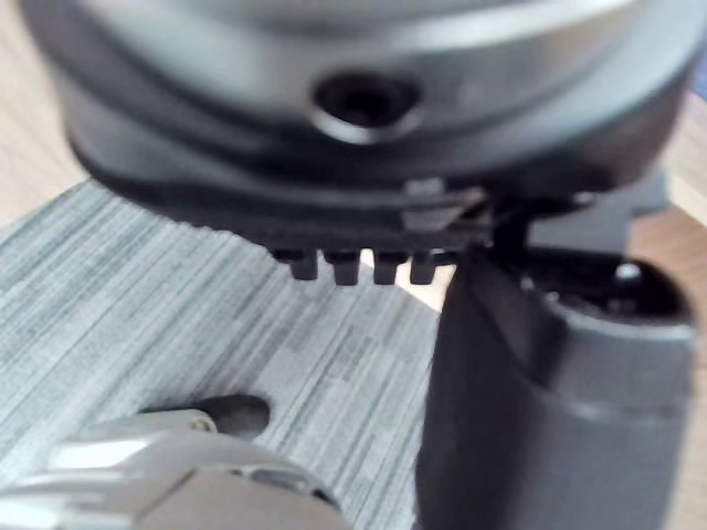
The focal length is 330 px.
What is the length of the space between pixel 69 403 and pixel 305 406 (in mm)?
332

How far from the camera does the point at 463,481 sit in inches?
2.51

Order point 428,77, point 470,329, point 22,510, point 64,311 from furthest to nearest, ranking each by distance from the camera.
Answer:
1. point 64,311
2. point 22,510
3. point 470,329
4. point 428,77

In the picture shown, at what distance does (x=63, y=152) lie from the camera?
0.460 m

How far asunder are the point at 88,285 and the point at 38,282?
0.068 m

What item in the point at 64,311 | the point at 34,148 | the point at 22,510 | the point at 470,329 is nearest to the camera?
the point at 470,329

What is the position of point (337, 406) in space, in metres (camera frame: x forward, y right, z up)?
(0.552, -0.053, -0.202)

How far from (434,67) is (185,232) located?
61.6cm

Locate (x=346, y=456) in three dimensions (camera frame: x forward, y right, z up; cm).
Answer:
(53.7, -3.8, -27.6)

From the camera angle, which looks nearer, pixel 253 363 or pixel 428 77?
pixel 428 77

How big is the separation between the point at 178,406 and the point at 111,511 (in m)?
0.438

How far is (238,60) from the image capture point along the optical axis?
3.8 centimetres

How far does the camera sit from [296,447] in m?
0.523

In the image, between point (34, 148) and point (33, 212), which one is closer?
point (34, 148)

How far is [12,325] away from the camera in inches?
18.52

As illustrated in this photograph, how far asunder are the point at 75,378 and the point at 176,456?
0.444 metres

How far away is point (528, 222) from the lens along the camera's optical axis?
0.172 ft

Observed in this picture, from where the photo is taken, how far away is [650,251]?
283mm

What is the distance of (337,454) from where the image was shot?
1.754 ft

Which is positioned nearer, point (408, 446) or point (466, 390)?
point (466, 390)

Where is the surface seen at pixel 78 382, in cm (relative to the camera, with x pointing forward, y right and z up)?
(47.5, -41.9, -13.9)

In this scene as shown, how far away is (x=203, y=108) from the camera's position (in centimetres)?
4.2

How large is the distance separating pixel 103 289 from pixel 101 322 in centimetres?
5.2
